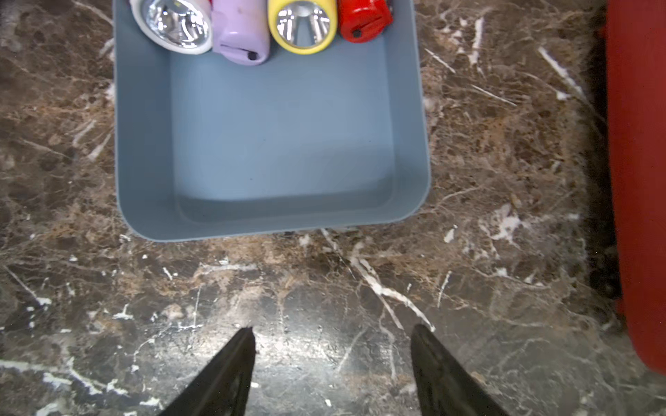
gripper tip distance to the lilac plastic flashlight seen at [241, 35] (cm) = 17
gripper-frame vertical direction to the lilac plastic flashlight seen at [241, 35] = up
